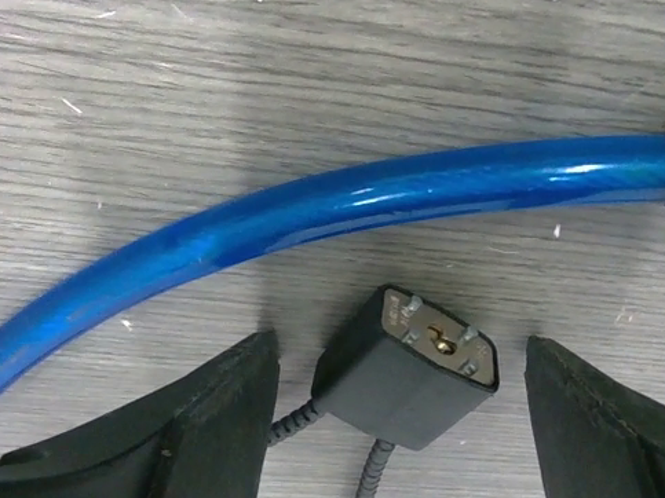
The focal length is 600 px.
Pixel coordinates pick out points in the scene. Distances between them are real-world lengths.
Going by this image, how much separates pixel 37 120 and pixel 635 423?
11.8 centimetres

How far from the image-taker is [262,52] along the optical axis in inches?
4.28

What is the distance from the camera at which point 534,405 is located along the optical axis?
12.4cm

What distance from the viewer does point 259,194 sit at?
119 mm

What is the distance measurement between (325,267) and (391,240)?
17 mm

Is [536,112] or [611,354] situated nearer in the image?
[536,112]

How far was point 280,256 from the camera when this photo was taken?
5.35 inches

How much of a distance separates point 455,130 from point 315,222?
0.032 m

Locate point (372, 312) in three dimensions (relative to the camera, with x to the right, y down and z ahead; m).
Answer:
(0.009, 0.014, 0.132)

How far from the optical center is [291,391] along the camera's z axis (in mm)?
164

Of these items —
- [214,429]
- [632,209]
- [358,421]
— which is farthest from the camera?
[358,421]

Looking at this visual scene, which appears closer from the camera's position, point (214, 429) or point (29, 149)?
point (214, 429)

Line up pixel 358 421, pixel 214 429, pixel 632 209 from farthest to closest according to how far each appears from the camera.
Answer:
pixel 358 421 > pixel 632 209 > pixel 214 429

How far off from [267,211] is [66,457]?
0.190 feet

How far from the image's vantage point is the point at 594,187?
0.340ft

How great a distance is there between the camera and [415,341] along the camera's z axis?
0.127 meters

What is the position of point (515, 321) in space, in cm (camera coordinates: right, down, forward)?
(4.6, 1.8, 14.3)

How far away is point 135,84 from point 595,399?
3.84 inches

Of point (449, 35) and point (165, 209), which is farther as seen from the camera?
point (165, 209)

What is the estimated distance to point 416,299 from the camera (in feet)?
0.446

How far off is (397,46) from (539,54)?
1.01 inches

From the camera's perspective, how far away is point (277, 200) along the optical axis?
117 mm

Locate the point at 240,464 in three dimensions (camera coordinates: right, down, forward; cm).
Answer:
(-1.7, 4.1, 11.5)
